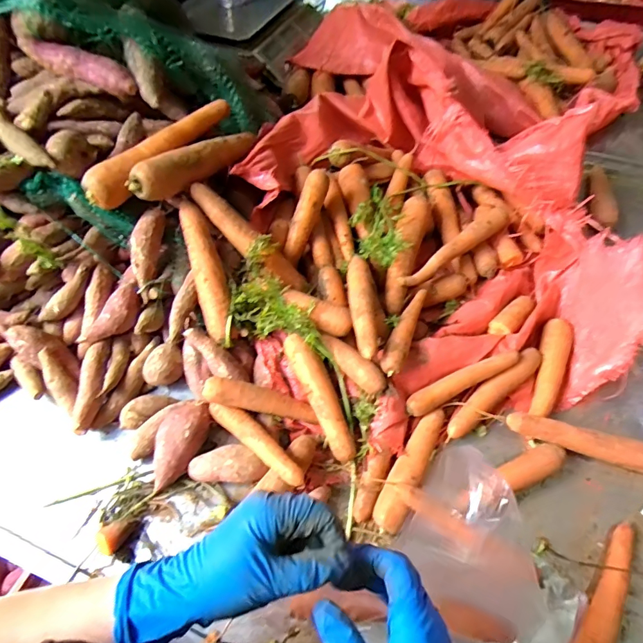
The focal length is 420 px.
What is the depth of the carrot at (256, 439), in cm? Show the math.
Opposite edges: (209, 403), (302, 485)
Actual size ~ 14.9 cm
Size in pixels = sqrt((302 - 209)**2 + (485 - 403)**2) = 124 px
Depth = focal length * actual size / size in pixels = 420 * 14.9 / 124 = 50.5 cm
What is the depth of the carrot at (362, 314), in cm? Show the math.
Opposite edges: (358, 255), (366, 358)
Actual size ~ 14.2 cm
Size in pixels = sqrt((366 - 358)**2 + (358 - 255)**2) = 103 px
Depth = focal length * actual size / size in pixels = 420 * 14.2 / 103 = 57.9 cm
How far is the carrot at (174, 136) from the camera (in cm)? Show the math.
Opposite edges: (84, 192), (229, 113)
Actual size ~ 23.8 cm
Size in pixels = sqrt((229 - 84)**2 + (192 - 113)**2) = 165 px
Depth = focal length * actual size / size in pixels = 420 * 23.8 / 165 = 60.6 cm
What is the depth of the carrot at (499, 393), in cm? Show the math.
Opposite edges: (447, 434), (539, 351)
Actual size ~ 16.6 cm
Size in pixels = sqrt((539 - 447)**2 + (434 - 351)**2) = 124 px
Depth = focal length * actual size / size in pixels = 420 * 16.6 / 124 = 56.2 cm
